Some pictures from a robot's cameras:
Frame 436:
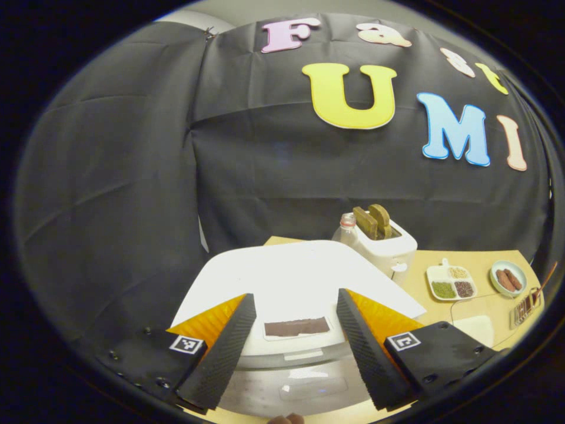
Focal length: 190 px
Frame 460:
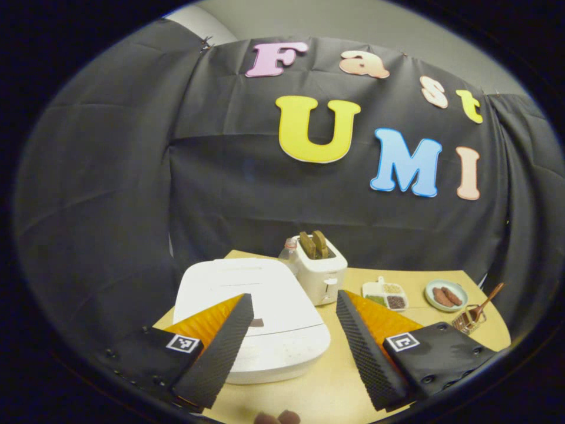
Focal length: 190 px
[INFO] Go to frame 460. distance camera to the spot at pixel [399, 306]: 454 mm
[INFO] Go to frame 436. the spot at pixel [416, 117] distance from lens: 467 mm
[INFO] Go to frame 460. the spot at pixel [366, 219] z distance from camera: 765 mm
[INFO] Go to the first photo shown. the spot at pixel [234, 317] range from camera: 101 mm
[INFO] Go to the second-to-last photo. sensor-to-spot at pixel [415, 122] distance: 478 mm
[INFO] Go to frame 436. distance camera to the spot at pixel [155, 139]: 574 mm
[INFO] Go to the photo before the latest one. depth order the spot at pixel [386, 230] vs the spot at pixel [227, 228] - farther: the spot at pixel [227, 228]
